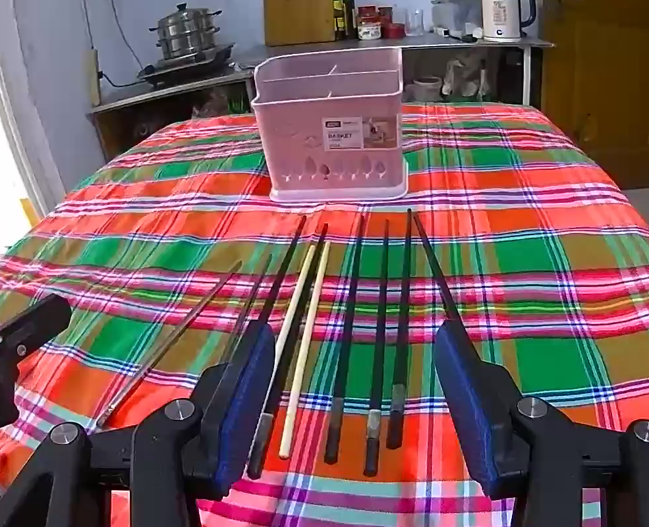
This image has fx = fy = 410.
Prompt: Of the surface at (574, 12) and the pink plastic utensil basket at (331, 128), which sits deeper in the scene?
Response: The surface at (574, 12) sits farther back.

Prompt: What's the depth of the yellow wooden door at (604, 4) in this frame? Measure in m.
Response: 1.107 m from the camera.

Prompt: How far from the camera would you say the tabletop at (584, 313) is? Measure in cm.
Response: Close to 23.9 cm.

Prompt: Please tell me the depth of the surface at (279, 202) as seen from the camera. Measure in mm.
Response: Close to 431 mm.

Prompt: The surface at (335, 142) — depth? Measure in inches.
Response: Roughly 15.0 in from the viewpoint.

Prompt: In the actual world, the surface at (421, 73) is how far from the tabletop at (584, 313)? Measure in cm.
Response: Around 171.7 cm.

